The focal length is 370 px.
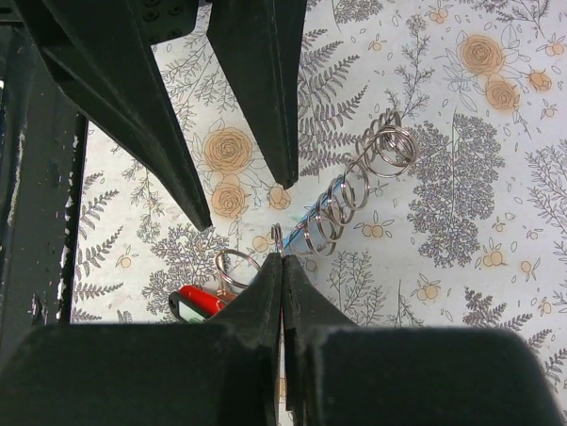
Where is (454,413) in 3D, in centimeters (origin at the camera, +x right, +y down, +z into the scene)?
(1.4, 1.6, 2.9)

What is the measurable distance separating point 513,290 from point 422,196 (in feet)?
0.33

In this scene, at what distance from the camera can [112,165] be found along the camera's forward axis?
0.29 meters

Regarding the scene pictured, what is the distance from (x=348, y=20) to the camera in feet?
1.06

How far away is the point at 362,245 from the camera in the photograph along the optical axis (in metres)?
0.28

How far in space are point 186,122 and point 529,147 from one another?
28.4cm

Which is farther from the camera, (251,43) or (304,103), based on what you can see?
(304,103)

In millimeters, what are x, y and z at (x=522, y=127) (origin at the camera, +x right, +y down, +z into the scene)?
(201, -72, 308)

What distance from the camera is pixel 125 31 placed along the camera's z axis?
94 millimetres

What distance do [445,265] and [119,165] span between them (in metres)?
0.27

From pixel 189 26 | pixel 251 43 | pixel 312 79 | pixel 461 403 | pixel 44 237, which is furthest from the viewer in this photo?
pixel 312 79

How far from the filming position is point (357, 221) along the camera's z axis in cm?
28.7

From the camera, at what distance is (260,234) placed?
0.28m

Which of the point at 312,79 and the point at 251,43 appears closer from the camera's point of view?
the point at 251,43

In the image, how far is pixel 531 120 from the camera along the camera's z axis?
0.31m

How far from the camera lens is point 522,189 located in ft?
0.97

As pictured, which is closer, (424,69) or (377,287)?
(377,287)

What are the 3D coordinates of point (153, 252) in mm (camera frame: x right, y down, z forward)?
(-98, 29, 277)

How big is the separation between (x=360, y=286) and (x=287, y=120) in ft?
0.57

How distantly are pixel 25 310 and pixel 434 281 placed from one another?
304mm

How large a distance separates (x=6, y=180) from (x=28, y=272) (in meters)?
0.08

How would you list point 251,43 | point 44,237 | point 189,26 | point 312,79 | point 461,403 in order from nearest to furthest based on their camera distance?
point 461,403, point 251,43, point 189,26, point 44,237, point 312,79

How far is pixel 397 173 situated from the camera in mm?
294
